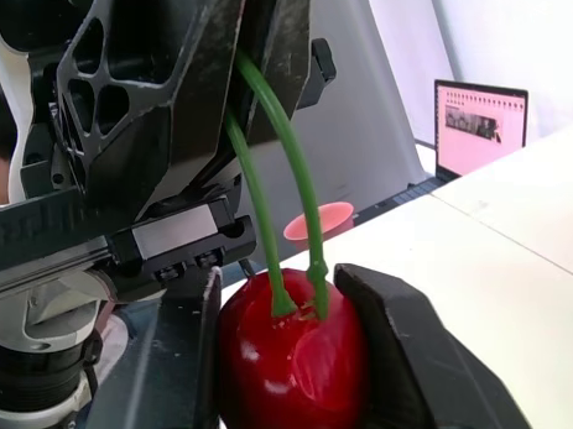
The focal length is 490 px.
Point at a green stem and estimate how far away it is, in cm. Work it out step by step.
Position in the image: (284, 305)
Edge pixels: (237, 122), (285, 315)
Size in pixels = √((285 - 237)² + (315 - 122)²) = 199 px
Actual size ≈ 3.1 cm
Distance from the camera = focal length × actual size / size in pixels = 490 × 3.1 / 199 = 7.6 cm
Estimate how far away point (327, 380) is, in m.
0.07
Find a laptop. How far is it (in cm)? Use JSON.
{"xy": [479, 118], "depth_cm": 88.3}
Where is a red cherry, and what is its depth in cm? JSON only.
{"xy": [292, 371], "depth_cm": 7.0}
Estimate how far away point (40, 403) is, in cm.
25.8
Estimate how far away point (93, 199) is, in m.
0.10
